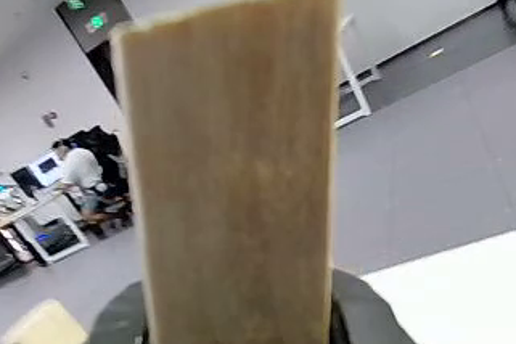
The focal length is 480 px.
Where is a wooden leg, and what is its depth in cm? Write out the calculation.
Pixel: (229, 89)
Edge pixels: (145, 279), (328, 279)
Apparent size = 328 - 145 = 183 px
True size ≈ 2.4 cm
Distance from the camera = focal length · true size / apparent size = 480 · 2.4 / 183 = 6.3 cm
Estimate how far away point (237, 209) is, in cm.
6.2
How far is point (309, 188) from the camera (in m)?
0.061
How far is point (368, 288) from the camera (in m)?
0.078
